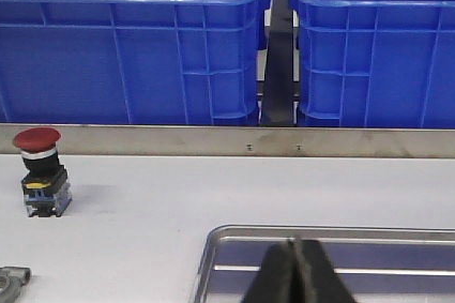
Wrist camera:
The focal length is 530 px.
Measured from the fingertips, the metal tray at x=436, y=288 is 31.7 centimetres away.
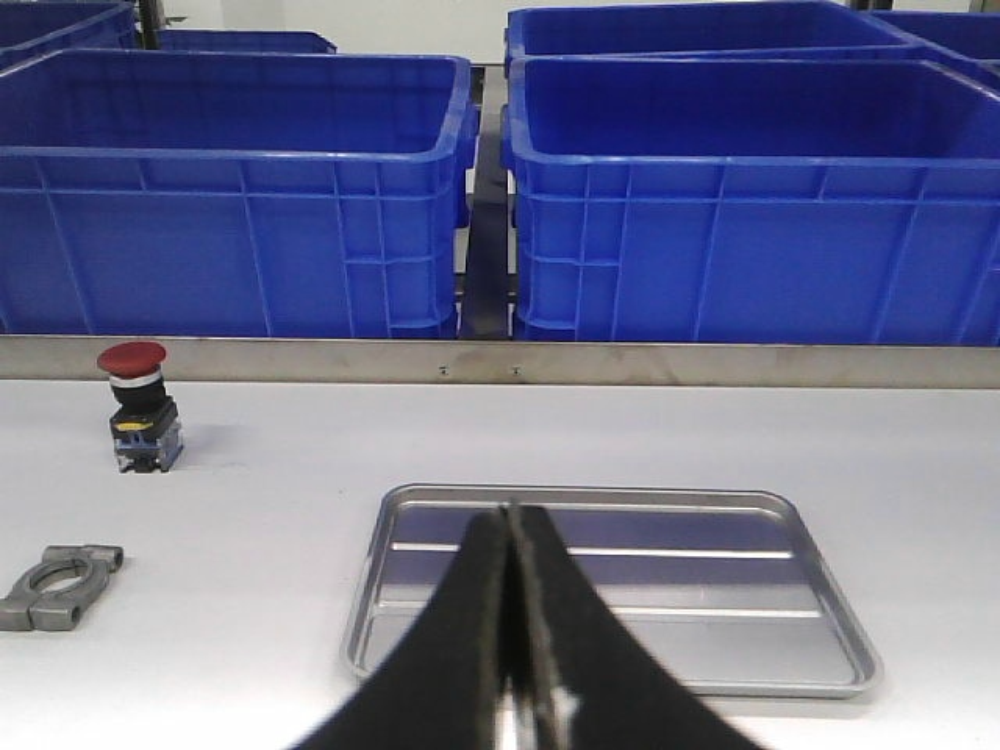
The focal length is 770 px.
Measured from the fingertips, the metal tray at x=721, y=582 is 31.3 centimetres away.
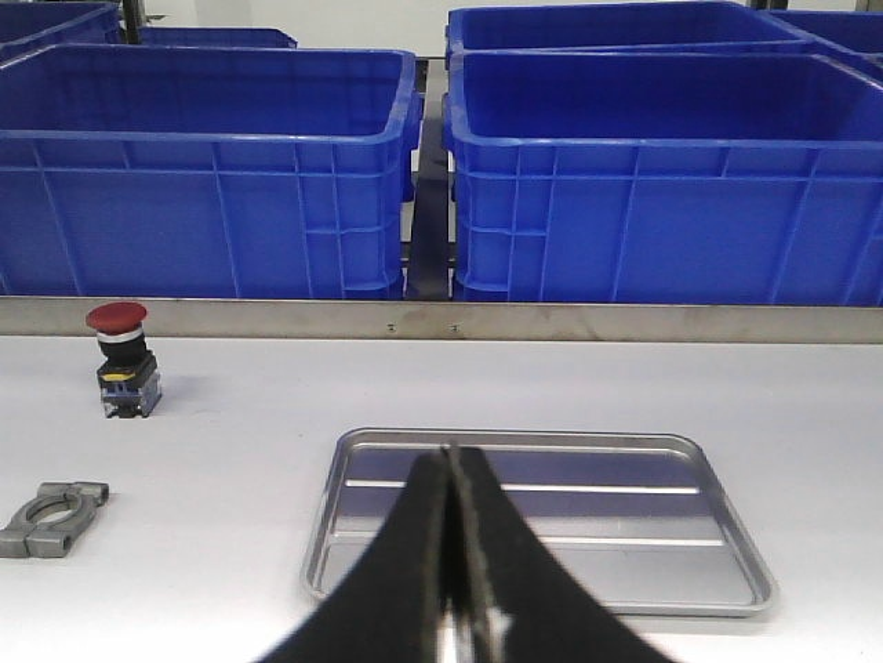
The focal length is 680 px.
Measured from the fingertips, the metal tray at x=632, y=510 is 31.6 centimetres away.
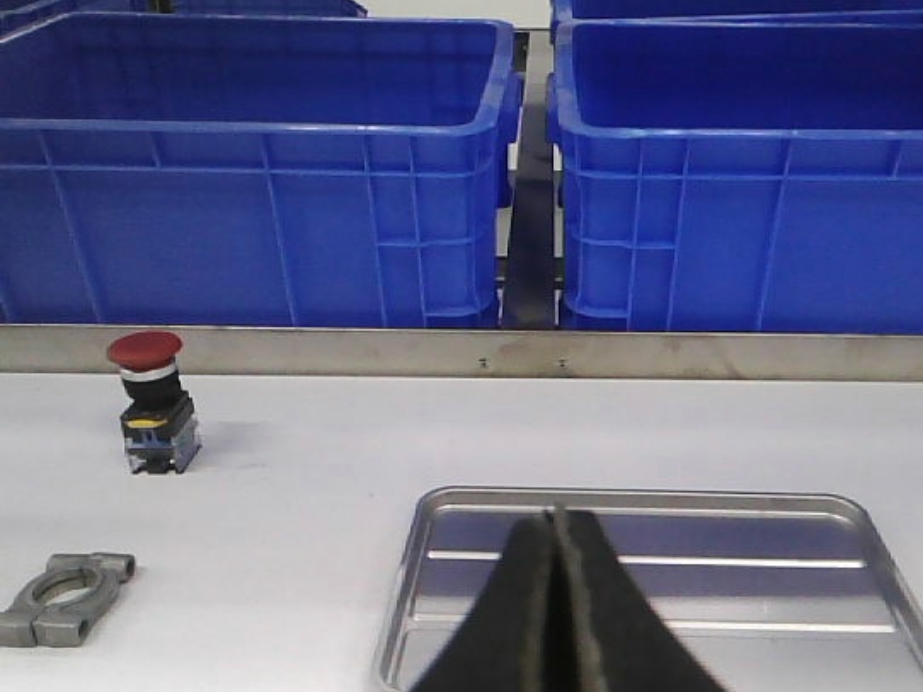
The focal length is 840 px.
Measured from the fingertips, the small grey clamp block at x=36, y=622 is 33.9 centimetres away.
